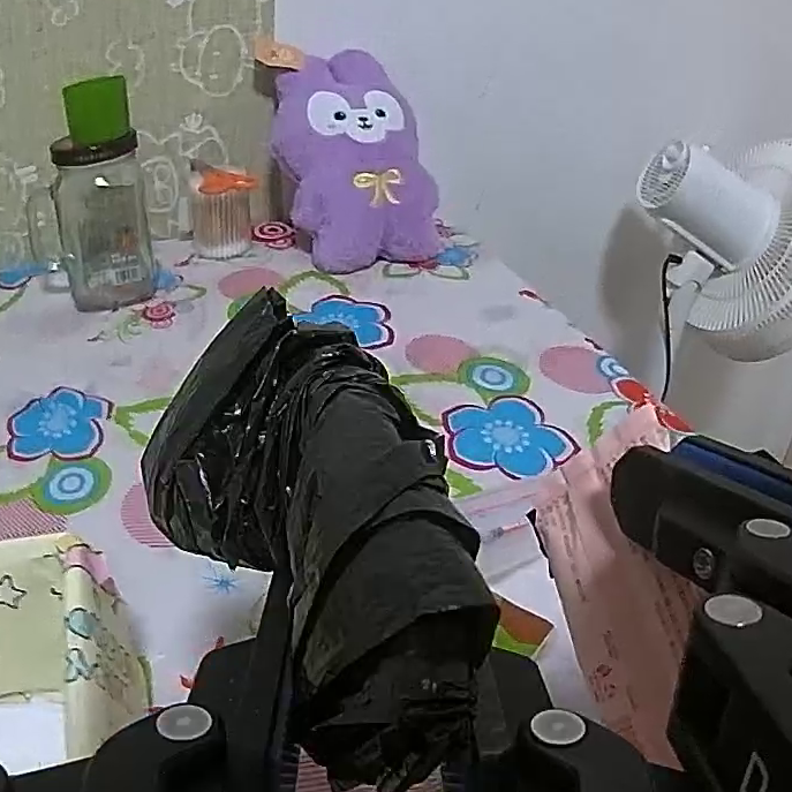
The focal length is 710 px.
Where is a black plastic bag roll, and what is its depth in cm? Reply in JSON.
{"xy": [311, 445], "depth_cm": 10.9}
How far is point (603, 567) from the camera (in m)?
0.143
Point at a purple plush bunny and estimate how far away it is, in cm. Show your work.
Position in the image: (344, 133)
Edges: (293, 178), (417, 144)
Size in the image = √((417 − 293)² + (178 − 144)²) = 129 px
Real size ≈ 11.7 cm
Depth = focal length × real size / size in the image = 710 × 11.7 / 129 = 64.4 cm
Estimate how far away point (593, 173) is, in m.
0.833
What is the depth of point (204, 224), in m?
0.627
